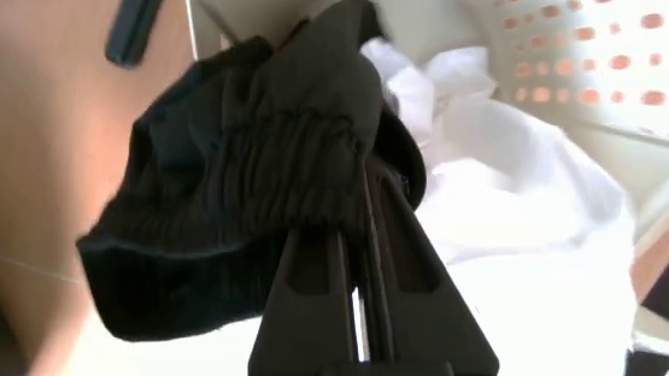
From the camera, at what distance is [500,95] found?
0.55m

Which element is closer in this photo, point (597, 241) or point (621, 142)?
point (597, 241)

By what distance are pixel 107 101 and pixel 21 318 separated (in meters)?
0.35

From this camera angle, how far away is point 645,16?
35.8 cm

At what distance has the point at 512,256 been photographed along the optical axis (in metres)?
0.25

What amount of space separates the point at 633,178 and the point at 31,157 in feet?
2.34

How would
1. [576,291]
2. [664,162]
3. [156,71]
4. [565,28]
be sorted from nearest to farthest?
1. [576,291]
2. [664,162]
3. [565,28]
4. [156,71]

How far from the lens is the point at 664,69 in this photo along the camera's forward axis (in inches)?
14.22

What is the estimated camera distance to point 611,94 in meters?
0.41

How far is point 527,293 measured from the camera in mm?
246

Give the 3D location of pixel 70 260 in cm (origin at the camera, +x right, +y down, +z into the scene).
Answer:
(-39.5, 10.9, 56.7)

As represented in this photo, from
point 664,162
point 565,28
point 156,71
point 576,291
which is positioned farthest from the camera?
point 156,71

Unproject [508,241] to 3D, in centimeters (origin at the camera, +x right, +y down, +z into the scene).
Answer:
(11.1, 3.4, 25.6)

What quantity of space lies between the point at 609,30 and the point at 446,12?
203mm

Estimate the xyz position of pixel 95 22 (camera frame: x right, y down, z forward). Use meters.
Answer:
(-0.316, -0.220, 0.504)

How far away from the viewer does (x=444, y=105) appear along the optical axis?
1.753 ft

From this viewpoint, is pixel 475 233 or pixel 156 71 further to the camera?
pixel 156 71

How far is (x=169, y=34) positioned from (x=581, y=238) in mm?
524

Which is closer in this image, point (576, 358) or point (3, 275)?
point (576, 358)

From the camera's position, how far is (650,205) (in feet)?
1.12

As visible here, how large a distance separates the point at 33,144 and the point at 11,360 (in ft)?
1.03

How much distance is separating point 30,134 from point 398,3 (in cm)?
53.4

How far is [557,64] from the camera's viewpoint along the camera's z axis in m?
0.46
